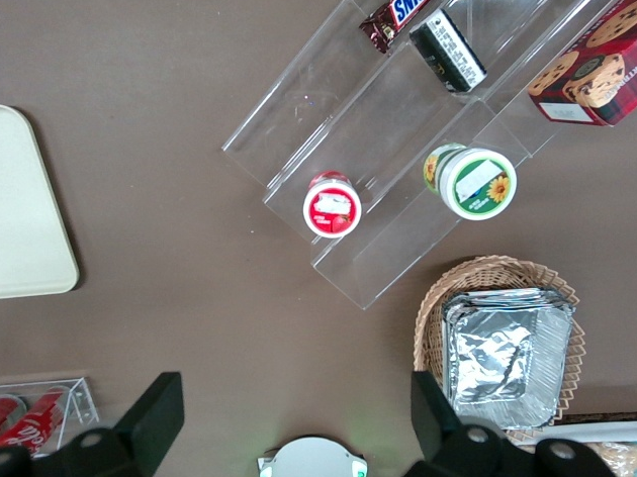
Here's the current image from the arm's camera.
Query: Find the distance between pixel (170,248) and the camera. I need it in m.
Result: 0.563 m or so.
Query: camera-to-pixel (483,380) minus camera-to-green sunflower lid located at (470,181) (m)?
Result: Pixel (483,380) is farther by 0.239 m.
